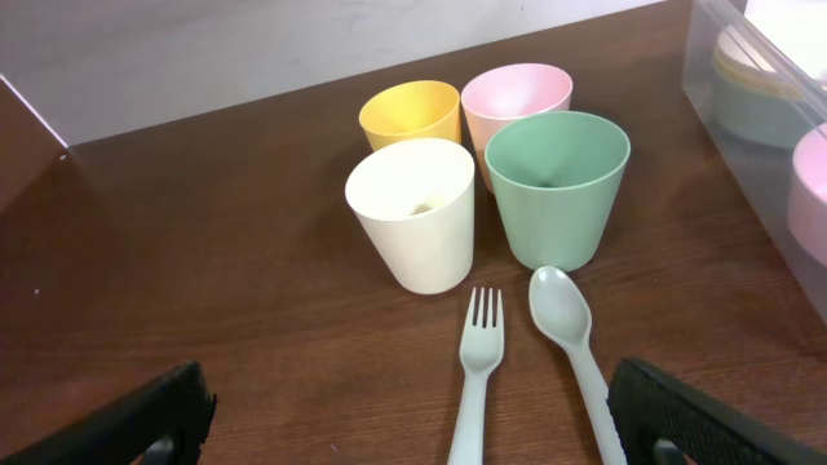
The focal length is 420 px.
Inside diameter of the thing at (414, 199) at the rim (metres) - 0.070 meters
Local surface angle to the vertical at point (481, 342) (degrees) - 88 deg
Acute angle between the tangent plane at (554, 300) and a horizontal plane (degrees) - 19 deg
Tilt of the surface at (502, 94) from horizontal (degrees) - 81 deg
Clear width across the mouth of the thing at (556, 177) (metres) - 0.071 meters
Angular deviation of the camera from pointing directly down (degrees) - 47 deg
